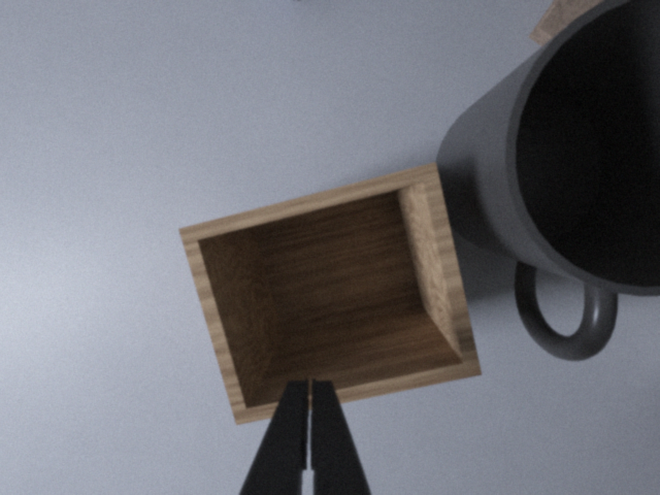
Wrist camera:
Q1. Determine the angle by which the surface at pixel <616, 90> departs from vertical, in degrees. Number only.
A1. 0

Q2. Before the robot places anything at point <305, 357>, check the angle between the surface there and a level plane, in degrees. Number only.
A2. 90

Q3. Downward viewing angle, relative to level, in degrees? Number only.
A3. 82

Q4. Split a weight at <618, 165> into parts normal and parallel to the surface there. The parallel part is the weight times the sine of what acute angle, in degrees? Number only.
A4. 90

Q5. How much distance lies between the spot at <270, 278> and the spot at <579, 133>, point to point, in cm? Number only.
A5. 18.8

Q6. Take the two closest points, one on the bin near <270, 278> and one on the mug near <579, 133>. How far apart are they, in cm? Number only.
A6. 1.6

